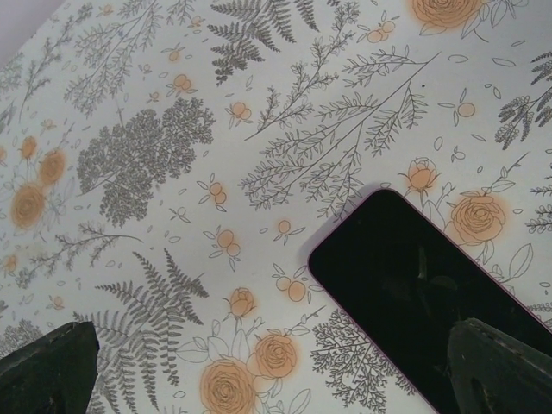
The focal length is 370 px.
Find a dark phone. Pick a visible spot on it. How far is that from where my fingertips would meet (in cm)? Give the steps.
Where the fingertips would meet: at (271, 341), depth ≈ 9.5 cm
Dark phone: at (401, 279), depth ≈ 21.0 cm
Ahead = object depth - fingertip depth = 21.0 - 9.5 = 11.5 cm
Right of the fingertips ≈ 7.6 cm
Down from the fingertips ≈ 0.7 cm
Straight-line distance = sqrt(ahead^2 + right^2 + down^2) = sqrt(11.5^2 + 7.6^2 + 0.7^2) = 13.8 cm
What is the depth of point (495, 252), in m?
0.205
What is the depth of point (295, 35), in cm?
26.8
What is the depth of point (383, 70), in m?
0.242
